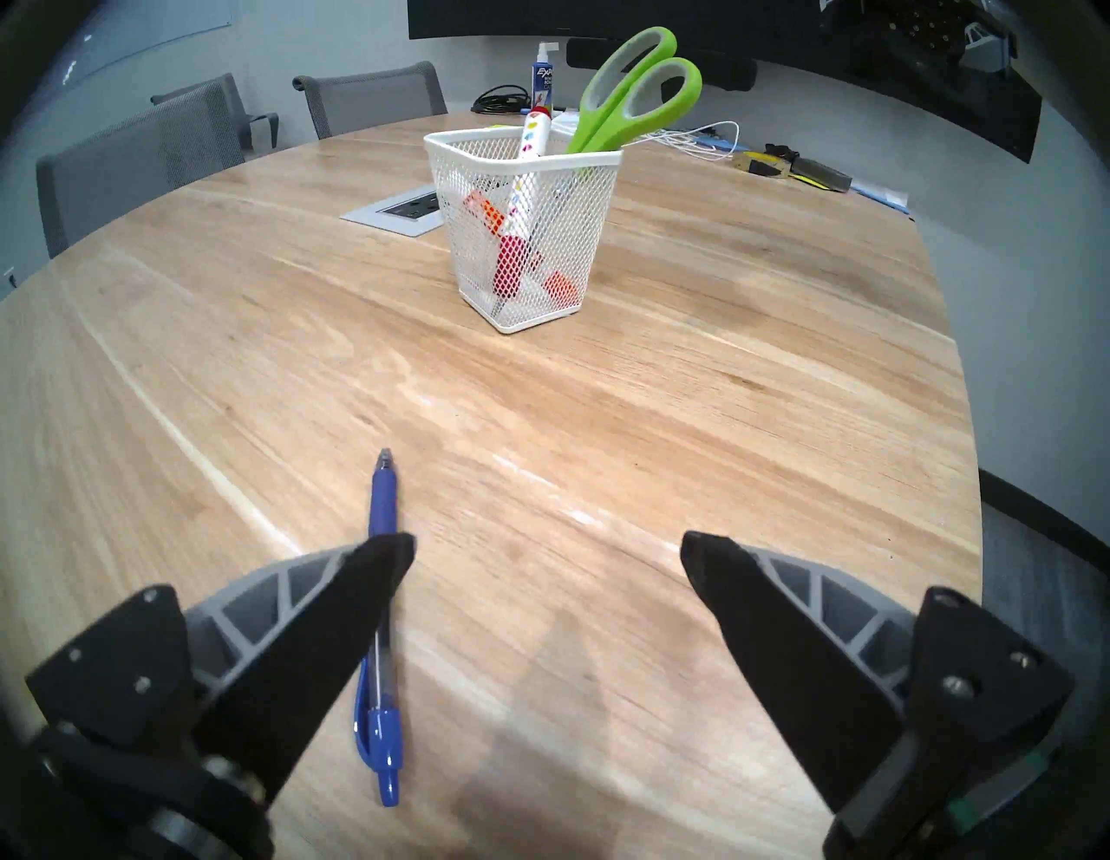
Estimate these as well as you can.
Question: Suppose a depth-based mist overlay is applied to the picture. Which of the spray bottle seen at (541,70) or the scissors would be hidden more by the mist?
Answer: the spray bottle

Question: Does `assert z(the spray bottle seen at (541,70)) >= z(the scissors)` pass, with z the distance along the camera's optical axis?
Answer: yes

